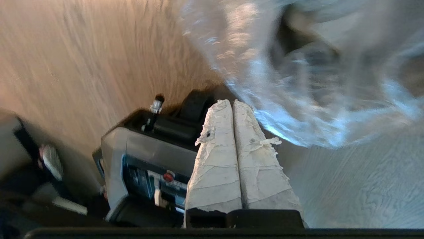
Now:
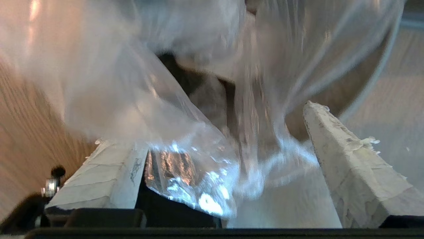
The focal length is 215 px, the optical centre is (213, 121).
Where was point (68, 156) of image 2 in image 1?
[164, 91]
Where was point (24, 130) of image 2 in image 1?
[140, 63]
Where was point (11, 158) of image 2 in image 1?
[125, 84]
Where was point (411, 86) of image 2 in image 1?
out of view
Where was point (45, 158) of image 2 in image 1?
[147, 90]
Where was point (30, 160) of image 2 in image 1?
[137, 89]
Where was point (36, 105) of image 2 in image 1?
[154, 45]
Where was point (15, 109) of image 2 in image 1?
[139, 45]
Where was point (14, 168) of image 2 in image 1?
[125, 92]
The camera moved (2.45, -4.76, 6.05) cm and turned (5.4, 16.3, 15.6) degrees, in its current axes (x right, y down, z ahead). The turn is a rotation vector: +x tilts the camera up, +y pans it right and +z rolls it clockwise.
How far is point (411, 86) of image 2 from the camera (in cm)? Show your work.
In image 1: out of view, so can't triangulate
Estimated depth ≈ 48.8 cm
